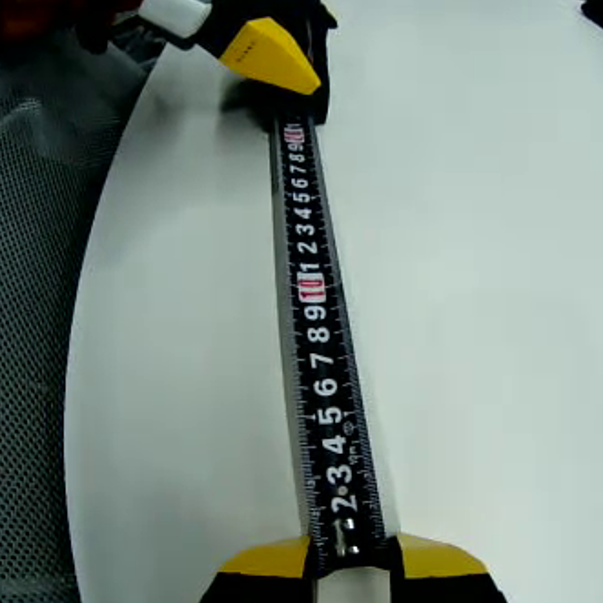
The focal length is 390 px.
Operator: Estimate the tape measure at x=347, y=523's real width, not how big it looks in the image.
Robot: 24 millimeters
